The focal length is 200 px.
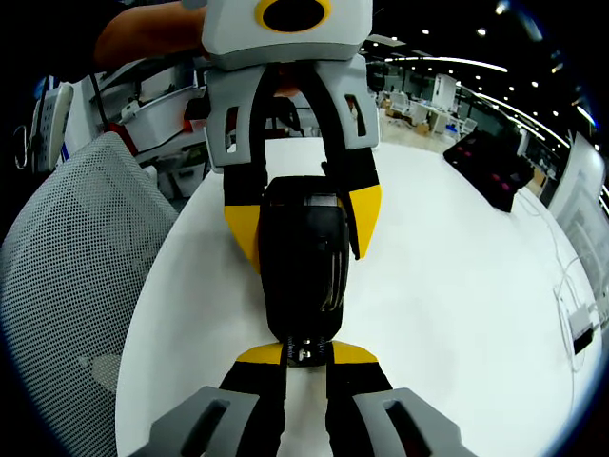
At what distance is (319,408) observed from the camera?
0.096 meters

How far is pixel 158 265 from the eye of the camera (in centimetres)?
17.0

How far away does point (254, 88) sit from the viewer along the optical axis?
0.275 feet

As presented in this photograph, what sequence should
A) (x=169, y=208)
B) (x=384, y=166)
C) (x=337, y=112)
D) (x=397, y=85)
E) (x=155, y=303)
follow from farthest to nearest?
(x=397, y=85), (x=384, y=166), (x=169, y=208), (x=155, y=303), (x=337, y=112)

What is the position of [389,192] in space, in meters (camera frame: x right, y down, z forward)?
(0.121, -0.072, 0.270)

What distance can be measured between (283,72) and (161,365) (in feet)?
0.745

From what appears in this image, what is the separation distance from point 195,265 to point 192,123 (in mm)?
1070

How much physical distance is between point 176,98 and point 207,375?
1.305 metres

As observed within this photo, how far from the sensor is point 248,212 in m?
0.109

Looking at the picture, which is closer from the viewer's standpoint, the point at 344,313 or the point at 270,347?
the point at 270,347

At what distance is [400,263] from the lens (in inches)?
7.03

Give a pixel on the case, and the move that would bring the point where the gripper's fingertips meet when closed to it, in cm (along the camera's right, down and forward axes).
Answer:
(304, 258), offset (-0.5, -5.4, -3.1)

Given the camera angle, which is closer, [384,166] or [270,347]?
[270,347]

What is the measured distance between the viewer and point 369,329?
0.442 feet

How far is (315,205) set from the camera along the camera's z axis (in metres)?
0.097

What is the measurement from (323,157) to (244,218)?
309 millimetres

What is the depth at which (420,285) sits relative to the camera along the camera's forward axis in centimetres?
15.9

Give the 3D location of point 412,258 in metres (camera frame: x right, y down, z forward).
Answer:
(0.106, 0.016, 0.182)
